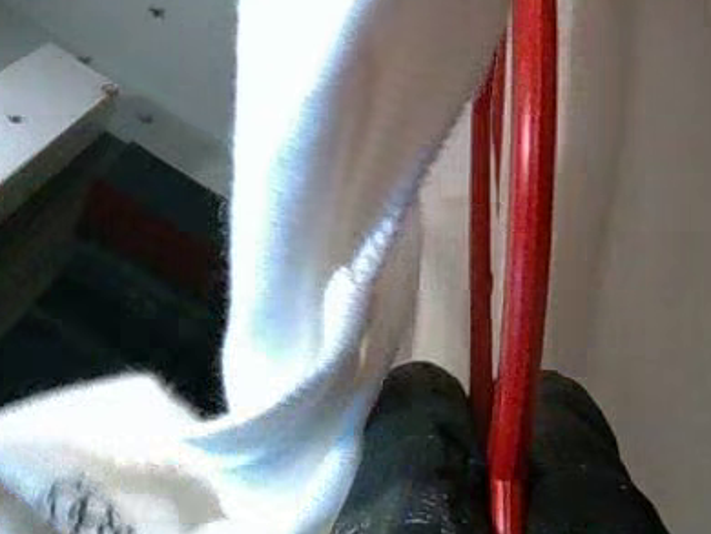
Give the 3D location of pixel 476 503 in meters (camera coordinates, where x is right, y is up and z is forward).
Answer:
(0.011, -0.021, 0.063)

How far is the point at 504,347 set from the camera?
0.224 feet

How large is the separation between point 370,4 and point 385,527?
5.0 centimetres

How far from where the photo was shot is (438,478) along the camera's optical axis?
0.208 feet

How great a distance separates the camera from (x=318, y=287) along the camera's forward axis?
0.08 m

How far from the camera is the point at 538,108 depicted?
0.07m

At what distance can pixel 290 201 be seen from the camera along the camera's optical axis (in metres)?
0.08

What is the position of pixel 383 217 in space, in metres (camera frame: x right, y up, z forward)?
(0.003, 0.005, 0.082)

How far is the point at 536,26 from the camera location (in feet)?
0.23

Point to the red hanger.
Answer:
[520,210]

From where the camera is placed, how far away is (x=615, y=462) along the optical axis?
0.225ft

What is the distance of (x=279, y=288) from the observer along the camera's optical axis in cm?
8.1

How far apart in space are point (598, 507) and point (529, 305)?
0.02 m
